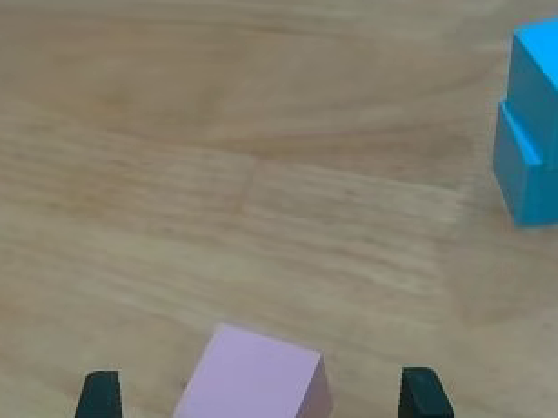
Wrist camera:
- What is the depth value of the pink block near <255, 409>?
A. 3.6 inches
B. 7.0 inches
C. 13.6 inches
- B
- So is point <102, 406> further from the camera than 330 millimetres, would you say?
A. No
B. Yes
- A
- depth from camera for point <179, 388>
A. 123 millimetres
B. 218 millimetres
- B
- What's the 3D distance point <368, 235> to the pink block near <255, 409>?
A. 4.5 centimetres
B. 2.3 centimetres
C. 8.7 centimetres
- C
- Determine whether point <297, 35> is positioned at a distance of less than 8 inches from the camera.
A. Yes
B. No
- B
